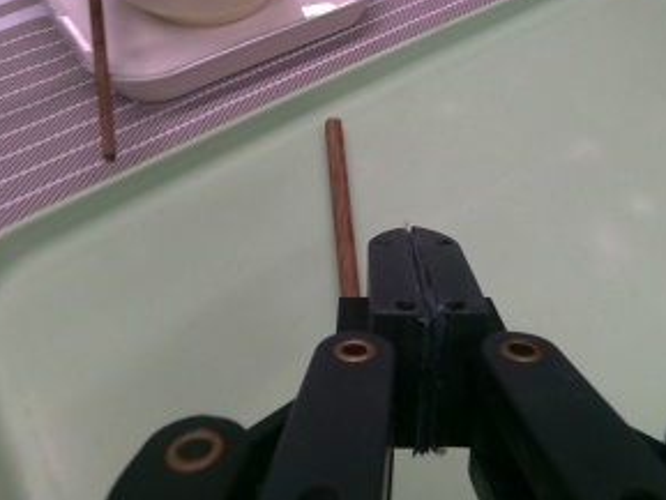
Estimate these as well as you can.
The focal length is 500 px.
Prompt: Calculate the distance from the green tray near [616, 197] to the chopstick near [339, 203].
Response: Approximately 110 mm

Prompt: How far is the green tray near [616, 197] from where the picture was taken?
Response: Approximately 192 mm

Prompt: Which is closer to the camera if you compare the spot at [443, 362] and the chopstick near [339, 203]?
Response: The spot at [443, 362]

